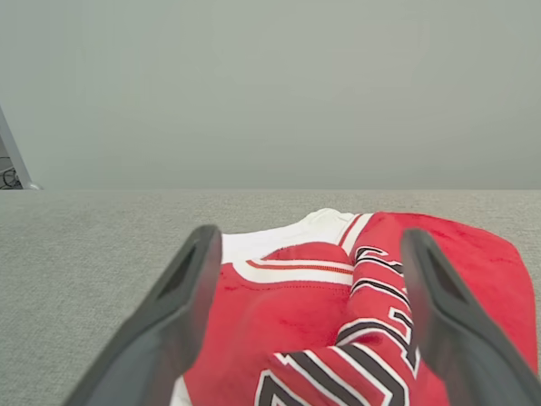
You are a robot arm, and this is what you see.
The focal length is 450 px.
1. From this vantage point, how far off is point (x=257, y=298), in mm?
Its depth is about 244 millimetres.
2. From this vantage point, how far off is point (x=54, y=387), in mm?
Its depth is about 270 millimetres.
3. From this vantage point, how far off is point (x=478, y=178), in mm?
Its depth is about 651 millimetres.
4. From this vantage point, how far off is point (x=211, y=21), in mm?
Its depth is about 638 millimetres.
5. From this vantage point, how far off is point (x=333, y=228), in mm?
Its depth is about 348 millimetres.
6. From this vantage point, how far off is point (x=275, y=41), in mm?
Its depth is about 628 millimetres.
